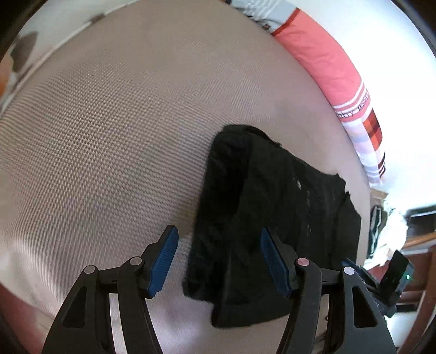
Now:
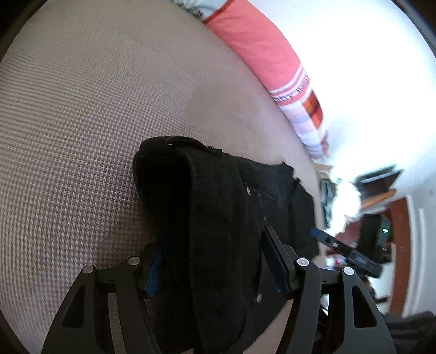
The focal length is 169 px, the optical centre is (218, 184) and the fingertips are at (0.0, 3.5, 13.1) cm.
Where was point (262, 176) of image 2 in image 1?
[314, 179]
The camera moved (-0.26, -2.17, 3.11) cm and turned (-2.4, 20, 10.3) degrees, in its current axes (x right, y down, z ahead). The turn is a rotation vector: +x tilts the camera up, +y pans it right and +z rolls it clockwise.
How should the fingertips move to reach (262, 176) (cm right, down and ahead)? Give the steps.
In image 1: (314, 179)
Lens distortion: too large to triangulate
Estimated depth ~ 24.8 cm
Right of the camera = (x - centre x) * depth / focal length = (262 - 218) * 24.8 / 169 = 6.5 cm
Down from the camera = (y - centre y) * depth / focal length = (176 - 184) * 24.8 / 169 = -1.2 cm
From the fingertips = (right, down, depth) - fingertips = (6.5, -1.2, 24.8) - (0.0, 3.5, 13.1) = (6.5, -4.7, 11.7) cm
Between the fingers? no
